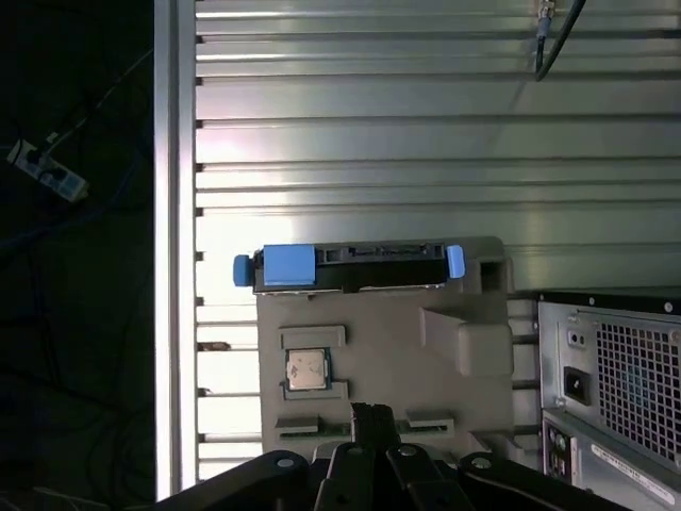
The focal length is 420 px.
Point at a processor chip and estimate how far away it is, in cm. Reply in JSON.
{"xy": [305, 364], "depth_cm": 35.4}
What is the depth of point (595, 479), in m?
0.29
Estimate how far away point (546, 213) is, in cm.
37.8
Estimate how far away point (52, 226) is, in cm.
114.0
